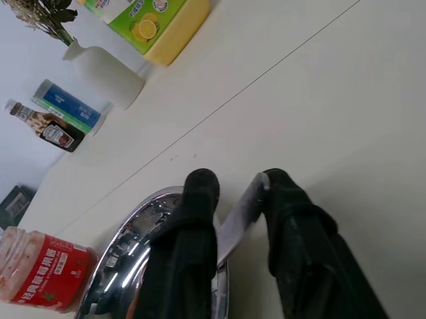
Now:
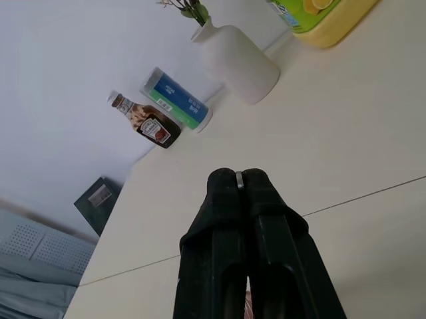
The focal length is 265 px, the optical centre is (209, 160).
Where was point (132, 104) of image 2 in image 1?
[31, 112]
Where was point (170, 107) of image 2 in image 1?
[62, 114]
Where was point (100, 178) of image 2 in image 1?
[16, 186]
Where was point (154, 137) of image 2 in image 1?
[57, 142]
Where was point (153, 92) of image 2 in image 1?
[43, 101]
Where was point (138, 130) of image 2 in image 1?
[40, 136]
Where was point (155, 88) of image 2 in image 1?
[44, 97]
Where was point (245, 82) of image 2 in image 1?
[113, 91]
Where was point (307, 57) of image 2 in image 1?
[159, 72]
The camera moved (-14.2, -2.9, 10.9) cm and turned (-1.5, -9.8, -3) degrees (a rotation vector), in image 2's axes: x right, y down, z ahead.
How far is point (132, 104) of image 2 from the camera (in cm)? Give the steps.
Match in image 1: (31, 112)
Lens distortion: small
Without the rotation = (31, 112) rotated by (1.5, 9.8, 3) degrees = (92, 102)
Parallax in x = 92 - 132 = -40 px
Pixels from centre = 92 - 209 = -117 px
Depth = (focal length * move right - pixels from centre * move ahead) / parallax = (265 * (-14.2) - (-117) * 10.9) / (-40) = (-3763 - (-1275.3)) / (-40) = -2487.7 / (-40) = 62.2 cm
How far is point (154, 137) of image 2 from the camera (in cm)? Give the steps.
Match in image 1: (57, 142)
Lens distortion: small
Without the rotation = (57, 142) rotated by (1.5, 9.8, 3) degrees = (113, 130)
Parallax in x = 113 - 154 = -41 px
Pixels from centre = 113 - 209 = -96 px
Depth = (focal length * move right - pixels from centre * move ahead) / parallax = (265 * (-14.2) - (-96) * 10.9) / (-41) = (-3763 - (-1046.4)) / (-41) = -2716.6 / (-41) = 66.3 cm
